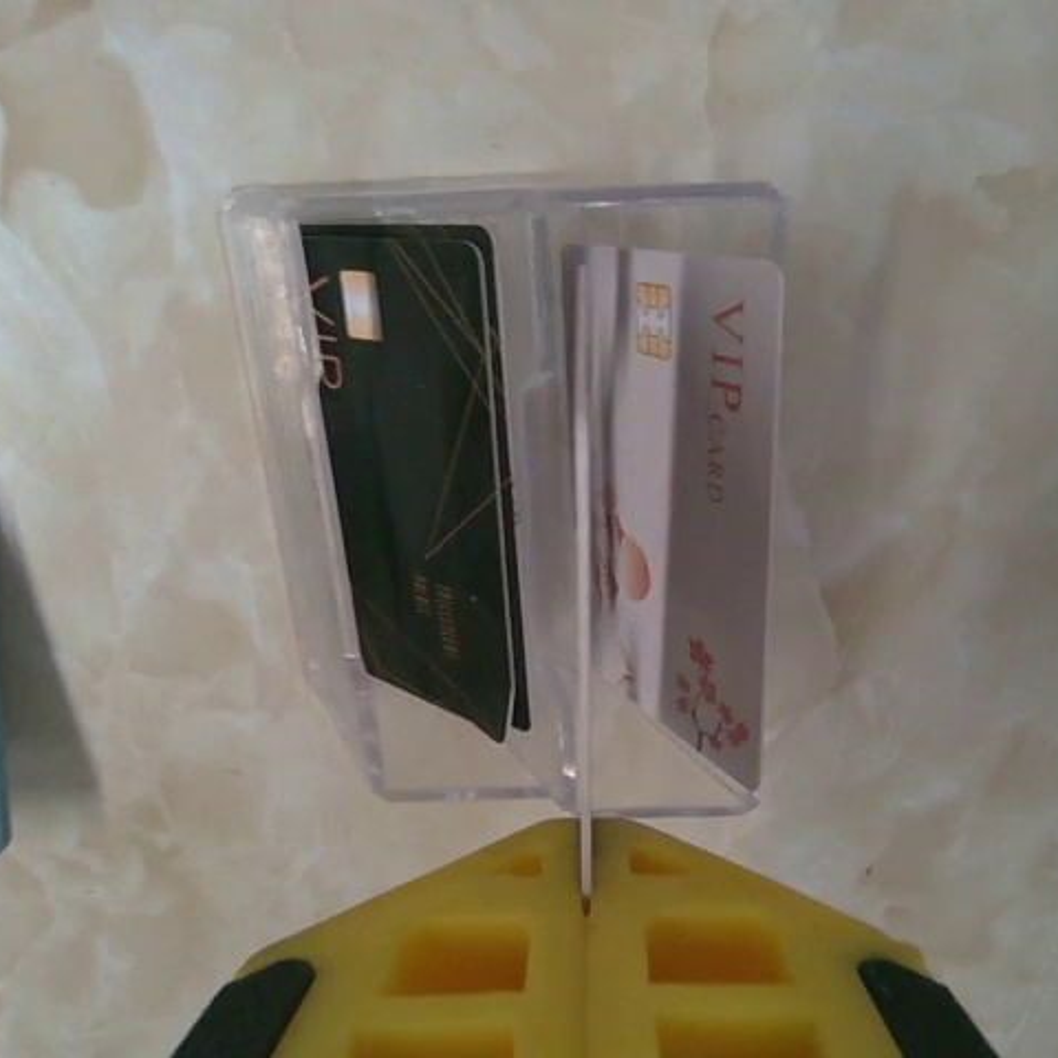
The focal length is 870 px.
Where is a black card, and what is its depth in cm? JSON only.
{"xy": [419, 463], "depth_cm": 14.4}
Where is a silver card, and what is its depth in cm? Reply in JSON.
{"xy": [695, 488], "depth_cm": 13.5}
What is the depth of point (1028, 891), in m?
0.267
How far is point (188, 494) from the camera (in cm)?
17.6
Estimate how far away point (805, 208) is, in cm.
17.6
